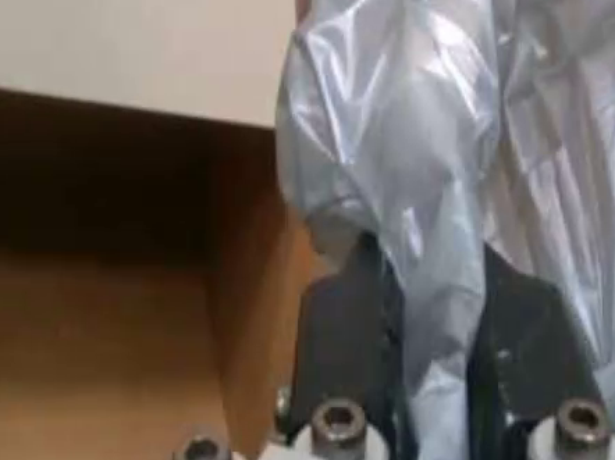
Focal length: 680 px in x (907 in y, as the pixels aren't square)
1. Distance of the spot at column 373, row 96 from the lens, in m? Leave out the unit.
0.126
2. what is distance of the spot at column 498, row 310 to the camera
I need it in m. Leave out the unit.
0.111
3. Please identify which of the spot at column 404, row 171 and the spot at column 124, row 40 is nearest the camera.
spot at column 404, row 171
4. What is the depth value of the spot at column 459, row 163, in m? Leave out the unit.
0.117
